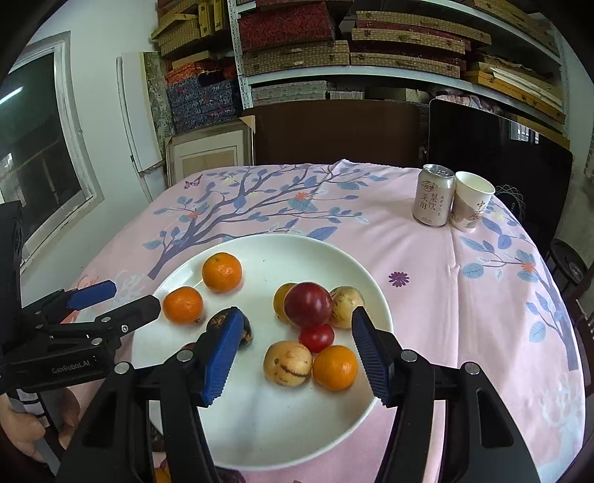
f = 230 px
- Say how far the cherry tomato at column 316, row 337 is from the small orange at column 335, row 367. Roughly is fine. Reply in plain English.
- Straight line: 3 centimeters.
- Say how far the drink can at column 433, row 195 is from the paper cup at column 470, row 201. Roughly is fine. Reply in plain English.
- Straight line: 6 centimeters.
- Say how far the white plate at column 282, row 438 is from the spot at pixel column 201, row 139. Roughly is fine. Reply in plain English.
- Straight line: 139 centimeters.
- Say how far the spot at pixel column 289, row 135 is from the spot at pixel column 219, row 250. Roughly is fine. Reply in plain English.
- Straight line: 97 centimeters.
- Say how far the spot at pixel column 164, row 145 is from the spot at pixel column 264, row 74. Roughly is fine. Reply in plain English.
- Straight line: 82 centimeters.
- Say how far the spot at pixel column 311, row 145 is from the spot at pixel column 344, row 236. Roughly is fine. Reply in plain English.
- Straight line: 88 centimeters.
